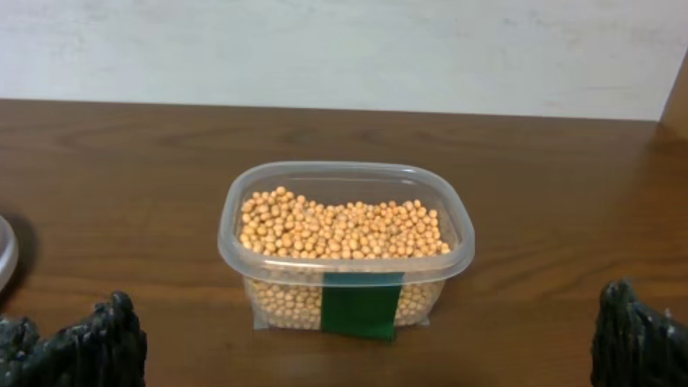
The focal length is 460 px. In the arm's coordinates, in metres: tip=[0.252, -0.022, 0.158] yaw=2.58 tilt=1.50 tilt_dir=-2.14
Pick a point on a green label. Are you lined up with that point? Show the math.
Green label: at (358, 307)
Going straight down, the gripper lands: below the picture
Error right in the picture ≈ 0.007 m
Error up in the picture ≈ 0.139 m
Picture right, in the arm's axes = (cos(yaw), sin(yaw)) = (cos(2.58), sin(2.58)) = (-0.846, 0.533)
Picture up, in the arm's axes = (-sin(yaw), cos(yaw)) = (-0.533, -0.846)
Move = error right × picture right + error up × picture up = 0.007 × (-0.846, 0.533) + 0.139 × (-0.533, -0.846) = (-0.080, -0.114) m
Target = tip + move = (0.252, -0.022) + (-0.080, -0.114) = (0.172, -0.136) m
Distance to move = √((-0.080)² + (-0.114)²) = 0.139 m
Lined up (within 0.02 m)? 0.139 ≥ 0.02, so no
